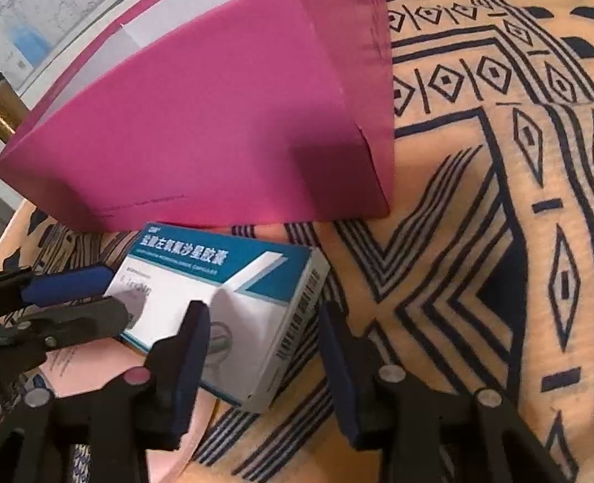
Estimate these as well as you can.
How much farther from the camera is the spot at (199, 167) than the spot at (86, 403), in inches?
2.9 inches
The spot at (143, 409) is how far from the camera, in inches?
2.6 inches
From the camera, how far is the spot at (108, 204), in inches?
7.6 inches
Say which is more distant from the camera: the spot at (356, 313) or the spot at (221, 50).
the spot at (356, 313)
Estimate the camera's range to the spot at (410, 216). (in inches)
5.4 inches
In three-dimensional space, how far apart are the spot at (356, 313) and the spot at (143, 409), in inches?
3.3 inches
